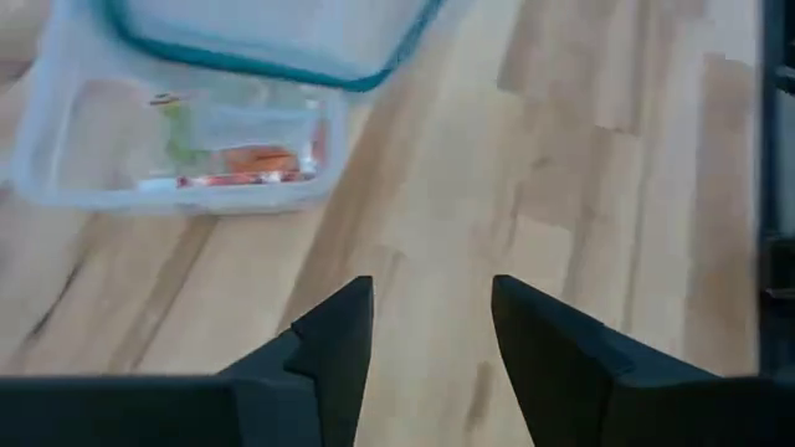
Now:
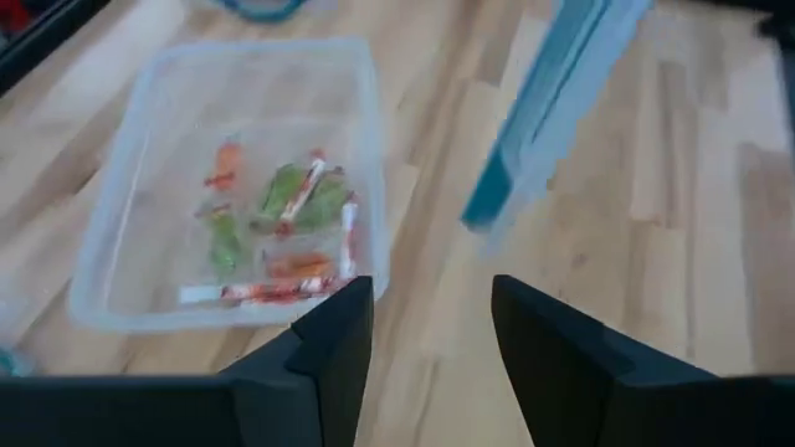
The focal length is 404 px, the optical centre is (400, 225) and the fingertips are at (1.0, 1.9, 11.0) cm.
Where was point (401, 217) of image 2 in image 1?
[365, 121]
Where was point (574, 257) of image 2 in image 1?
[536, 160]
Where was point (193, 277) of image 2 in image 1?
[149, 166]
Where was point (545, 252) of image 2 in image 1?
[509, 153]
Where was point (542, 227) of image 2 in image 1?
[506, 130]
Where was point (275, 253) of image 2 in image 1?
[235, 145]
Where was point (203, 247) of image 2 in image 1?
[160, 136]
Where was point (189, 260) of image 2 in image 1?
[145, 147]
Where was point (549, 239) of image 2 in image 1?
[513, 141]
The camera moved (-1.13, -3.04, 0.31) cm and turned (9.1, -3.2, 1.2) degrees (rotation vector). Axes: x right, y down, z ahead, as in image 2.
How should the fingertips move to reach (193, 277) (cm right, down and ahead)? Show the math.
Same point in image 1: (149, 166)
Lens distortion: small
Corrected for the turn = (149, 166) rotated by (-9.1, 3.2, -1.2) degrees = (181, 236)
Shift in y = 236 − 277 = -41 px
Pixels from centre = 236 − 225 = 11 px
Depth = (focal length × move down − pixels from centre × move ahead) ÷ shift = (404 × (-3.04) − 11 × 0.31) ÷ (-41) = (-1228.16 − 3.41) ÷ (-41) = -1231.57 ÷ (-41) = 30.0 cm
Right of the camera ≈ -15.6 cm
Down from the camera ≈ 3.9 cm
From the fingertips = (right, down, depth) − fingertips = (-15.6, 3.9, 30.0) − (1.0, 1.9, 11.0) = (-16.6, 2.0, 19.0) cm
Is that point where the fingertips would close? no
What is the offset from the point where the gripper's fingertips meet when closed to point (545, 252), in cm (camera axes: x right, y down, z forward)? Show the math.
Same point in image 1: (509, 153)
Lens distortion: small
Corrected for the turn = (509, 153) rotated by (-9.1, 3.2, -1.2) degrees = (531, 215)
Shift in y = 215 − 252 = -37 px
Pixels from centre = 215 − 225 = -10 px
Depth = (focal length × move down − pixels from centre × move ahead) ÷ shift = (404 × (-3.04) − (-10) × 0.31) ÷ (-37) = (-1228.16 − (-3.1)) ÷ (-37) = -1225.06 ÷ (-37) = 33.1 cm
Right of the camera = (x − centre x) × depth ÷ focal length = (545 − 400) × 33.1 ÷ 404 = 11.9 cm
Down from the camera = (y − centre y) × depth ÷ focal length = (252 − 225) × 33.1 ÷ 404 = 2.2 cm
From the fingertips = (right, down, depth) − fingertips = (11.9, 2.2, 33.1) − (1.0, 1.9, 11.0) = (10.9, 0.3, 22.1) cm
Is that point where the fingertips would close? no
